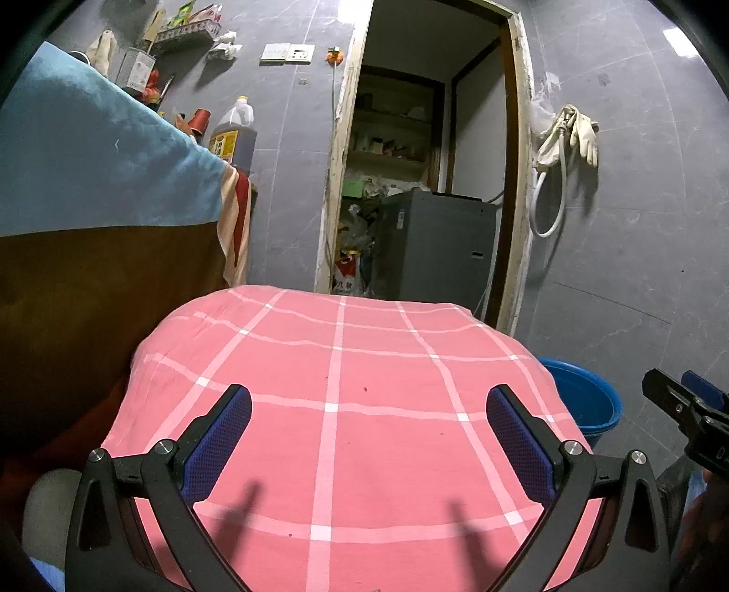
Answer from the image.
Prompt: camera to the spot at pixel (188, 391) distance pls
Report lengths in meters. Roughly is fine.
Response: Close to 0.17 meters.

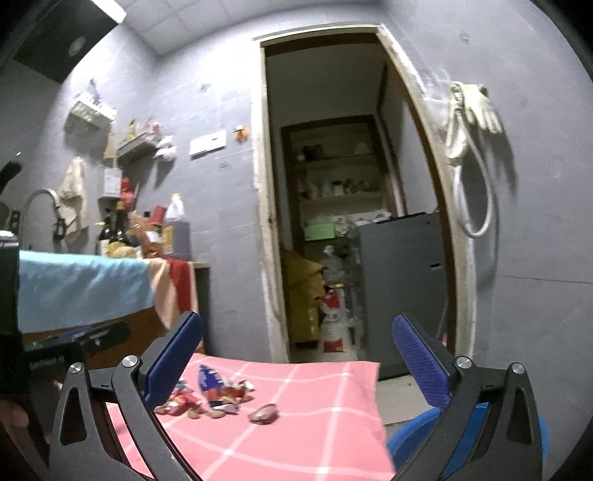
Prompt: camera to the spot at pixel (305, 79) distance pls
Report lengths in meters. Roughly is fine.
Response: Close to 1.51 meters.

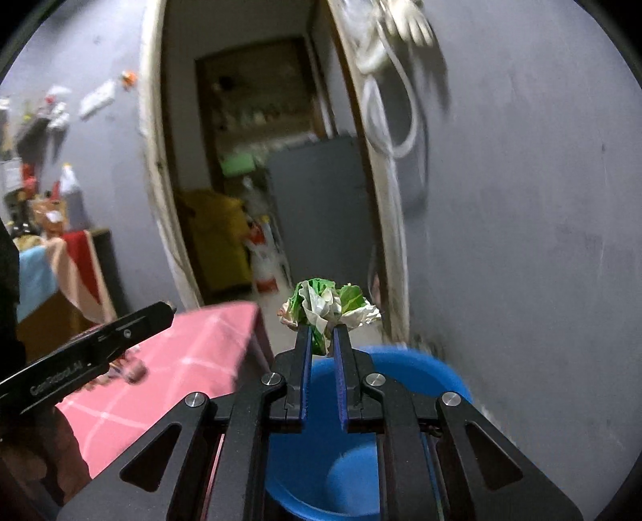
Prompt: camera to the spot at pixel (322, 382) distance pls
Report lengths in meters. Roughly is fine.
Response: Close to 0.36 meters.

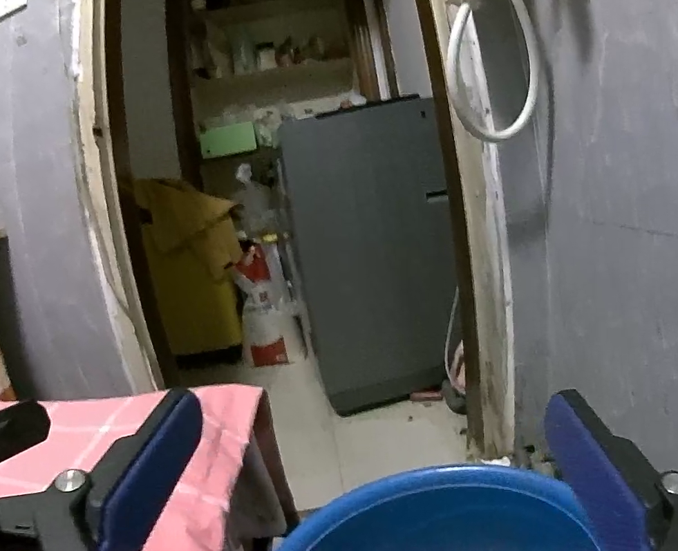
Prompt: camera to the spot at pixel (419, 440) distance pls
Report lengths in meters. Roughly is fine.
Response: Close to 1.06 meters.

